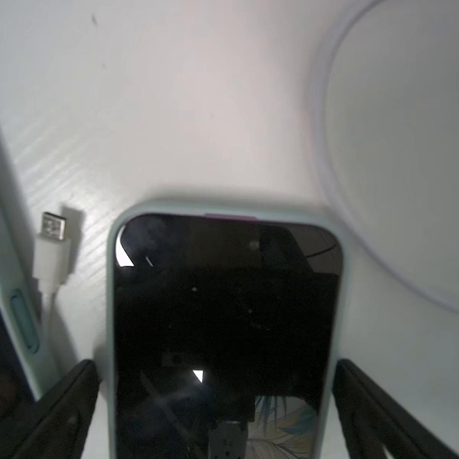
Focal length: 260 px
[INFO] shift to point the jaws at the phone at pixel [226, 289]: right 0 centimetres, up 3 centimetres
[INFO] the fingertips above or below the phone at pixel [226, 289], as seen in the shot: below
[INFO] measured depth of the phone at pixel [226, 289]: 8 centimetres
